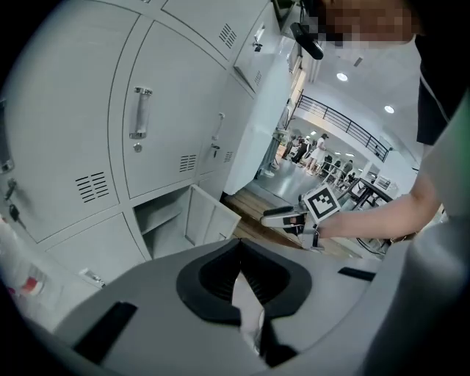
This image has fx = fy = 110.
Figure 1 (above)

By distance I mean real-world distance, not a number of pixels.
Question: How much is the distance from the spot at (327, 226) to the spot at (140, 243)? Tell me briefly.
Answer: Straight line: 625 millimeters.

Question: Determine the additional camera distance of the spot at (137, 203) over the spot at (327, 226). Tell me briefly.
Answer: It's 54 millimeters deeper.

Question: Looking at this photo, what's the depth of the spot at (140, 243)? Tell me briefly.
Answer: Somewhere near 333 millimeters.

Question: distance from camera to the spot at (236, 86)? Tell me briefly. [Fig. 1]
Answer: The spot at (236, 86) sits about 354 millimeters away.

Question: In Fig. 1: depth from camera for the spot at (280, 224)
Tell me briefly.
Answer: I'd estimate 260 millimeters.

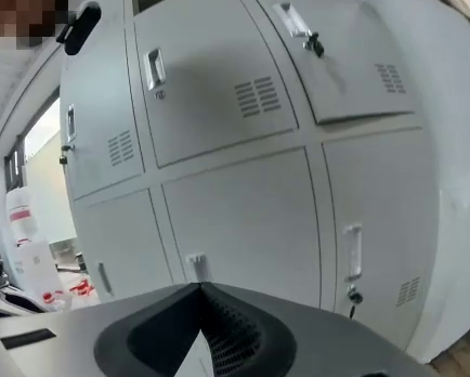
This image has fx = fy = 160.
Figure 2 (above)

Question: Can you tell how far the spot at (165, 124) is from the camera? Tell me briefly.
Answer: Estimated at 285 millimeters.

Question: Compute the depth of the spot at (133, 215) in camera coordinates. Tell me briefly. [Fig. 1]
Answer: I'd estimate 269 millimeters.

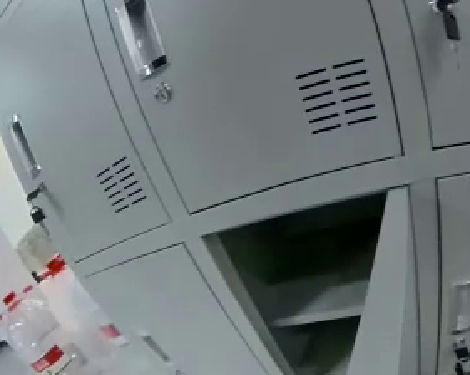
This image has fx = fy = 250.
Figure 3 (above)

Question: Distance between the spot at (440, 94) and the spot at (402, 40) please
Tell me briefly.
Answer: My estimate is 63 millimeters.

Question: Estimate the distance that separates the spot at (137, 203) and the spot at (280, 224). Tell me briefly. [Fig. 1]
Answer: My estimate is 406 millimeters.

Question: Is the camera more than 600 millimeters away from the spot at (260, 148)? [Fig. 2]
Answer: No.

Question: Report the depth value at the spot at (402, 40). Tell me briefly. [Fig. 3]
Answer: Somewhere near 203 millimeters.

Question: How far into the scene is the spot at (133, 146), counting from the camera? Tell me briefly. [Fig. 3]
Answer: Around 339 millimeters.

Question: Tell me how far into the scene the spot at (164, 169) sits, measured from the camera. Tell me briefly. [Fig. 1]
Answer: 305 millimeters or so.

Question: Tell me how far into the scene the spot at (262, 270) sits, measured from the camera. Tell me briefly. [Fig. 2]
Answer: About 281 millimeters.

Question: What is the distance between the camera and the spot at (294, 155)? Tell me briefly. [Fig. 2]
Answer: Somewhere near 272 millimeters.

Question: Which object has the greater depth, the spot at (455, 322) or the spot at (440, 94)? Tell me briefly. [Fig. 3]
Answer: The more distant is the spot at (455, 322).

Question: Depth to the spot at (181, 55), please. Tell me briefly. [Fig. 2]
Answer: I'd say 276 millimeters.

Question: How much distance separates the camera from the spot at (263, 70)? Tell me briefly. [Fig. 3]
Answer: Approximately 260 millimeters.

